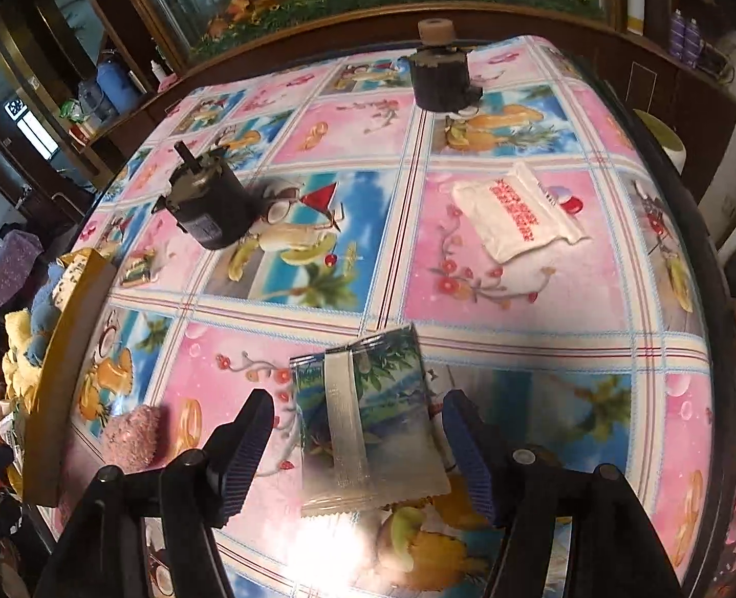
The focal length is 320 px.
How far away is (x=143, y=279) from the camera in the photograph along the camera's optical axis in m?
0.249

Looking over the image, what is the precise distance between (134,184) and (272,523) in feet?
1.650

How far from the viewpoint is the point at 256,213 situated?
0.244 m

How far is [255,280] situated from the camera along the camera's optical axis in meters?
0.209

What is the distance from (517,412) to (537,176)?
161 mm

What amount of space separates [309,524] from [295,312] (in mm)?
123

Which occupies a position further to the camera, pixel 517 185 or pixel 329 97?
pixel 329 97

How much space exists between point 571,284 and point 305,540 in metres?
0.195

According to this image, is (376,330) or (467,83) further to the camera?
(467,83)

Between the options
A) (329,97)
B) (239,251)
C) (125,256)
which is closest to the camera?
(239,251)

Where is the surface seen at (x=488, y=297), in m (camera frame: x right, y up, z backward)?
(0.066, 0.001, -0.165)

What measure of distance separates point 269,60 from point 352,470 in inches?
54.69

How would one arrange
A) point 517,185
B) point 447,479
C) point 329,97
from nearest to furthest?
point 447,479, point 517,185, point 329,97

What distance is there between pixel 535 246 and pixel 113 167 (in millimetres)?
2396

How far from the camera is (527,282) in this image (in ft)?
0.528

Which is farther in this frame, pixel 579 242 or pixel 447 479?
pixel 579 242

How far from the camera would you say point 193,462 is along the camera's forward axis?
0.218 feet

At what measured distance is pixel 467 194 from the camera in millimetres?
195

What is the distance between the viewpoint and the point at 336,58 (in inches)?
16.62

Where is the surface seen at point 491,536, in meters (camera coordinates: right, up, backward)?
(0.058, -0.107, -0.105)

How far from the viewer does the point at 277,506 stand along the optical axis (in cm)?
13.3

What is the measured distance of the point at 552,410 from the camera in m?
0.124

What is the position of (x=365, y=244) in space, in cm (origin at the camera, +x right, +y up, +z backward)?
(-0.2, 3.5, -20.2)
